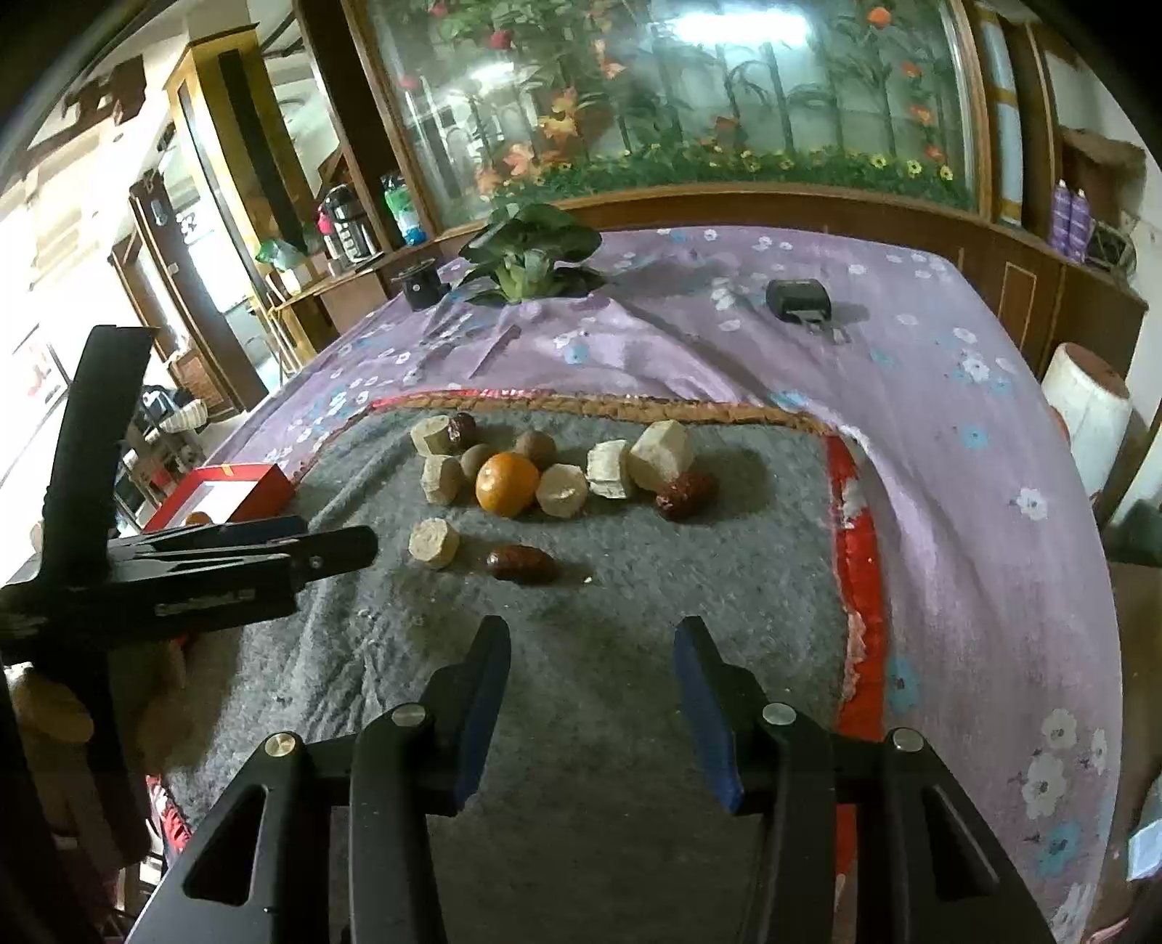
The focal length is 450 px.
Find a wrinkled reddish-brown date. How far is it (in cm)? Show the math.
Pixel: (691, 489)
Edge pixels: (661, 514), (712, 476)
Apparent span = √((712 − 661)² + (514 − 476)²) = 64 px
Physical span ≈ 2.9 cm
Depth = focal length × physical span ÷ apparent span = 450 × 2.9 ÷ 64 = 20.4 cm
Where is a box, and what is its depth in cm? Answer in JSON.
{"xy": [268, 493], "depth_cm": 28.9}
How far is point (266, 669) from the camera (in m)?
0.199
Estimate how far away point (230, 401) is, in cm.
294.8
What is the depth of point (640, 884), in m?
0.108
